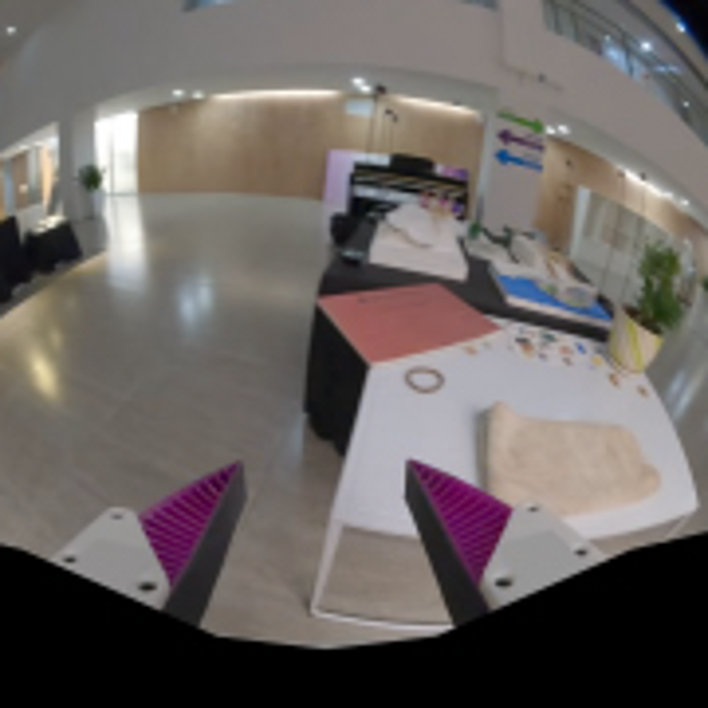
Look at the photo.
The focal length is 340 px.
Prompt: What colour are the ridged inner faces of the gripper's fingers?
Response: They are purple.

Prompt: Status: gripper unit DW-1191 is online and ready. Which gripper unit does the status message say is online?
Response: DW-1191

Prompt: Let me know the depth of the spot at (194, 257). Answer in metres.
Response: 3.127 meters

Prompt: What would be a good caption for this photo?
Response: A gripper reaches toward tables of assorted items in a spacious indoor lobby.

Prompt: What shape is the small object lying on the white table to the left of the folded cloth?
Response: It is a round ring with an open middle.

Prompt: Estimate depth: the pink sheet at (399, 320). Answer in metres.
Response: 0.781 meters

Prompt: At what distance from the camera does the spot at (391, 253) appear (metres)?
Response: 1.151 meters

